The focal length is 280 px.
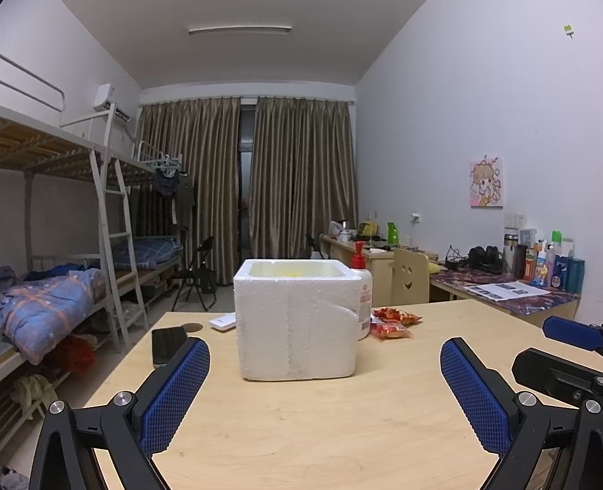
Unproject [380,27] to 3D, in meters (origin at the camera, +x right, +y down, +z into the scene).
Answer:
(0.791, -2.408, 2.236)

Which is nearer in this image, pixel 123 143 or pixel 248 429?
pixel 248 429

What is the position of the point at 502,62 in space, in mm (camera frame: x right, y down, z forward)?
(1153, -1120, 1037)

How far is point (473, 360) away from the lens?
0.077m

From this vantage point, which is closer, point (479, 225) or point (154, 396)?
point (154, 396)

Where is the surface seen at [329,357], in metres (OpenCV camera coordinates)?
(0.040, 0.164, 0.381)

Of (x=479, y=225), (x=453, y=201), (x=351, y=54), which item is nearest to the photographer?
(x=479, y=225)

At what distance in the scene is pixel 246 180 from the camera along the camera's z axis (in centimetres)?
388.7

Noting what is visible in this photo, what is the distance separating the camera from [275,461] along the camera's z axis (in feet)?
0.720

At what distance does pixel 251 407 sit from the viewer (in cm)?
31.2

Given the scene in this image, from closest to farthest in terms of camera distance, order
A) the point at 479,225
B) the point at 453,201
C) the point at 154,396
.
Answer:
the point at 154,396, the point at 479,225, the point at 453,201

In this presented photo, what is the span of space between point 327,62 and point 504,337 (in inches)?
148.52

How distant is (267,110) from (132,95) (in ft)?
6.983

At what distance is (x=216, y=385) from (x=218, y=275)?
11.727ft

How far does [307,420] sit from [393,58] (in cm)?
335.4

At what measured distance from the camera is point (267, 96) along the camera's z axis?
3.647m

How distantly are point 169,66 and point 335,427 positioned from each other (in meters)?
4.236

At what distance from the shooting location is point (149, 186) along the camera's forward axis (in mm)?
3519

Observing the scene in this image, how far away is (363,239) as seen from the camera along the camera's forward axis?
9.693 ft

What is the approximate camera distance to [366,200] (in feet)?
11.409

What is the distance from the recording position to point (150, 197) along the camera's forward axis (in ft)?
11.587

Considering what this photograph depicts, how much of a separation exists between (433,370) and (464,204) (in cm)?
158.1

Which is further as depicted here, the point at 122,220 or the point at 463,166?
the point at 122,220
